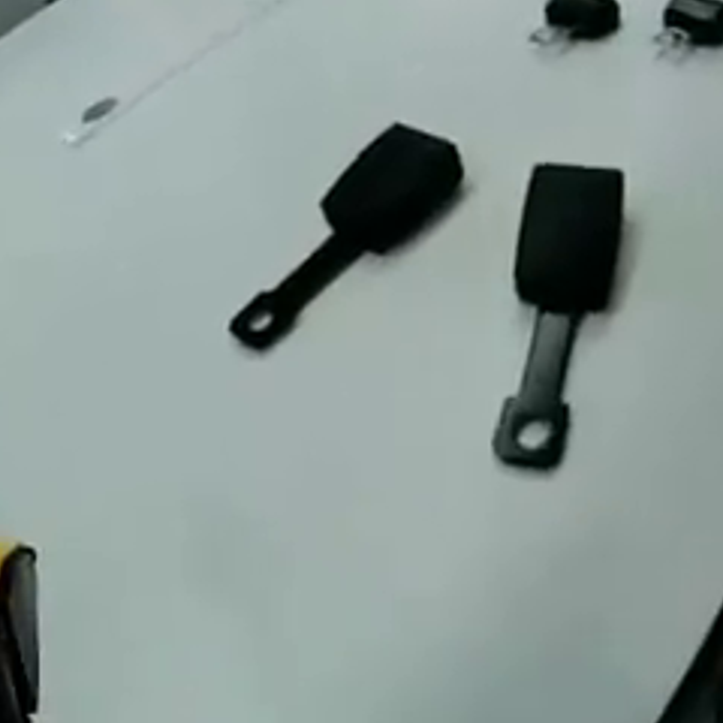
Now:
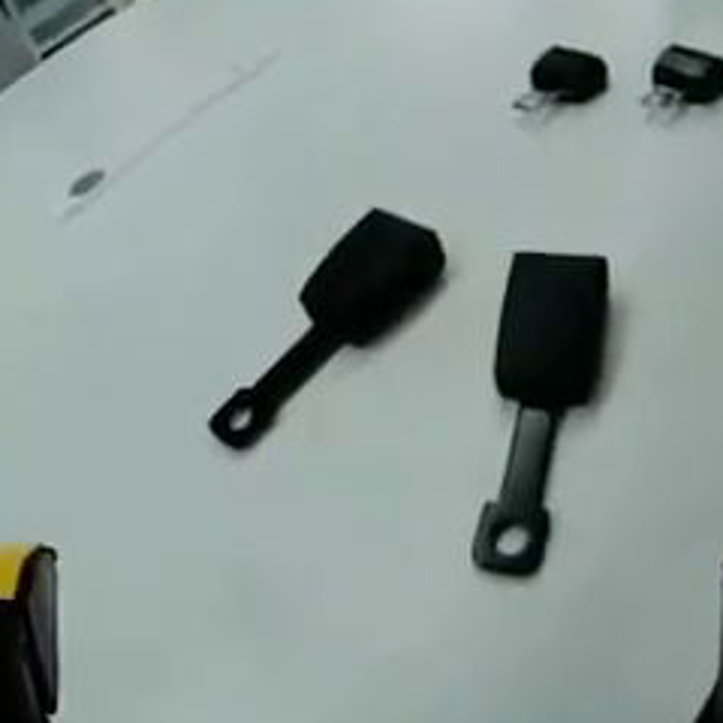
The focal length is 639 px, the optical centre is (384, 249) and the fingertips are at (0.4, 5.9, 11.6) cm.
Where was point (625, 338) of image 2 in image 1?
[638, 253]
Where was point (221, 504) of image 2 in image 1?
[238, 406]
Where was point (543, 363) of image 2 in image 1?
[562, 266]
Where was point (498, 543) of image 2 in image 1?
[519, 437]
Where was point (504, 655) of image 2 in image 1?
[522, 557]
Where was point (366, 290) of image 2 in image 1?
[387, 200]
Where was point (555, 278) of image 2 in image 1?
[574, 189]
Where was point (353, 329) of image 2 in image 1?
[374, 237]
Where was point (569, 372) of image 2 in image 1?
[587, 277]
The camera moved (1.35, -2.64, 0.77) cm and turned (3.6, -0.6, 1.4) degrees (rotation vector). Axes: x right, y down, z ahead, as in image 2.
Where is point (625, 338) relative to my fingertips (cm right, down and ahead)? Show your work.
Same point in image 1: (638, 253)
Lens distortion: too large to triangulate
Depth by eye ~ 29.8 cm
Right of the camera ~ 11.9 cm
Down from the camera ~ 4.4 cm
From the fingertips = (right, down, depth) - fingertips = (11.9, 4.4, 29.8) - (0.4, 5.9, 11.6) = (11.5, -1.5, 18.2) cm
Between the fingers? no
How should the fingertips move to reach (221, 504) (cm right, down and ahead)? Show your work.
Same point in image 1: (238, 406)
Lens distortion: too large to triangulate
Depth by eye ~ 28.5 cm
Right of the camera ~ -7.9 cm
Down from the camera ~ 12.3 cm
From the fingertips = (right, down, depth) - fingertips = (-7.9, 12.3, 28.5) - (0.4, 5.9, 11.6) = (-8.3, 6.4, 16.9) cm
Between the fingers? no
